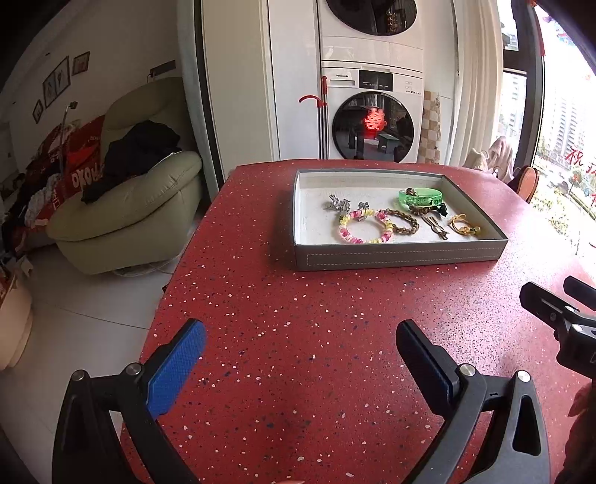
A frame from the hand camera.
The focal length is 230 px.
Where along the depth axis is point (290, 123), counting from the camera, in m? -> approx. 1.159 m
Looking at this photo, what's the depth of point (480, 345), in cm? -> approx. 15.9 cm
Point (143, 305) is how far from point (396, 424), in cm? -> approx. 113.3 cm
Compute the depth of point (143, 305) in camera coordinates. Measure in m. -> approx. 0.896 m
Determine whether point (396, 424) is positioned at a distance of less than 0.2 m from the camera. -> yes
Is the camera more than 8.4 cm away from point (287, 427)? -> yes
